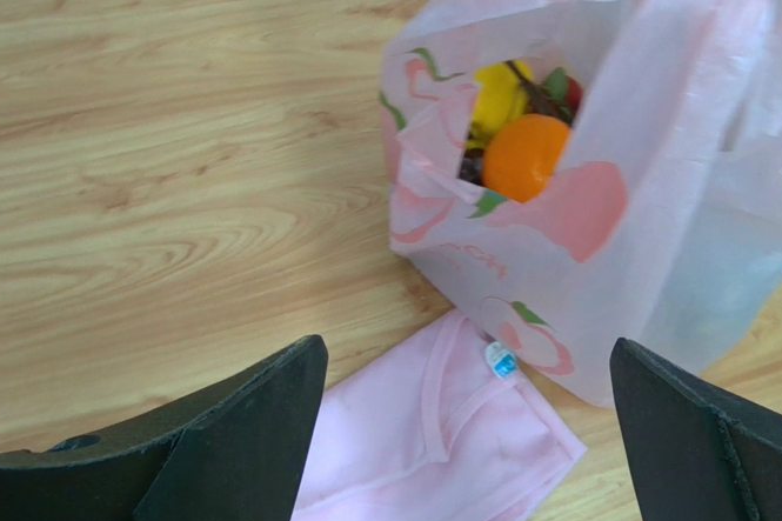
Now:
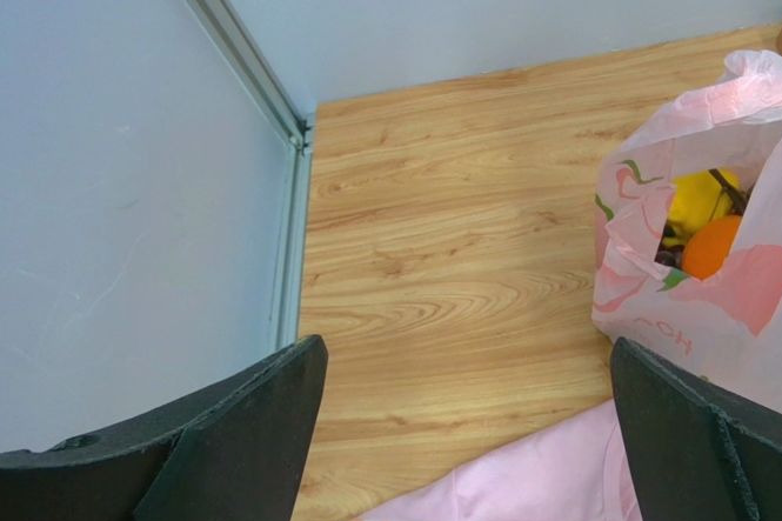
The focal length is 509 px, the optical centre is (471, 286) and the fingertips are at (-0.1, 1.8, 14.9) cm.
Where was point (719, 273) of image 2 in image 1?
[541, 195]
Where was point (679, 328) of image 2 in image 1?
[491, 252]
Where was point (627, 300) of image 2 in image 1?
[433, 228]
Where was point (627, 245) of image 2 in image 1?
[425, 158]
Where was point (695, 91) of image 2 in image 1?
out of view
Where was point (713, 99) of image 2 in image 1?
out of view
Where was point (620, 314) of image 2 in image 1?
[425, 243]
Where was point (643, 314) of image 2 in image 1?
[451, 240]
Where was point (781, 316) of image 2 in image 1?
[613, 245]
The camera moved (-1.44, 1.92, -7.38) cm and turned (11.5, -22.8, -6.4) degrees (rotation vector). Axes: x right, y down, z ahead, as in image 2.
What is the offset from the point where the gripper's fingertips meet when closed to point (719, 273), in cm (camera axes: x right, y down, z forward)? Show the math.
Same point in image 1: (541, 195)
Lens distortion: small
With the camera's turn undone = (541, 195) rotated by (-11.5, 22.8, 6.4) degrees = (775, 315)
Shift in x = 775 - 719 = 56 px
Pixels from centre = 775 - 471 = 304 px
Depth = (focal length × move right - pixels from centre × move ahead) / shift = (509 × (-1.44) - 304 × (-7.38)) / 56 = (-732.96 - (-2243.52)) / 56 = 1510.56 / 56 = 27.0 cm
Right of the camera = (x - centre x) × depth / focal length = (719 - 471) × 27.0 / 509 = 13.2 cm
Down from the camera = (y - centre y) × depth / focal length = (273 - 286) × 27.0 / 509 = -0.7 cm
Offset = (right, down, depth) - fingertips = (13.2, -0.7, 27.0) - (-0.1, 1.8, 14.9) = (13.3, -2.5, 12.1) cm
Between the fingers? no
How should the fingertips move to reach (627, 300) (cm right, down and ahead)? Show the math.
Same point in image 1: (433, 228)
Lens distortion: small
With the camera's turn undone = (433, 228) rotated by (-11.5, 22.8, 6.4) degrees = (643, 339)
Shift in y = 339 - 300 = 39 px
Pixels from centre = 339 - 286 = 53 px
Depth = (focal length × move down - pixels from centre × move ahead) / shift = (509 × 1.92 - 53 × (-7.38)) / 39 = (977.28 - (-391.14)) / 39 = 1368.42 / 39 = 35.1 cm
Right of the camera = (x - centre x) × depth / focal length = (627 - 471) × 35.1 / 509 = 10.8 cm
Down from the camera = (y - centre y) × depth / focal length = (300 - 286) × 35.1 / 509 = 1.0 cm
Offset = (right, down, depth) - fingertips = (10.8, 1.0, 35.1) - (-0.1, 1.8, 14.9) = (10.9, -0.8, 20.2) cm
Between the fingers? no
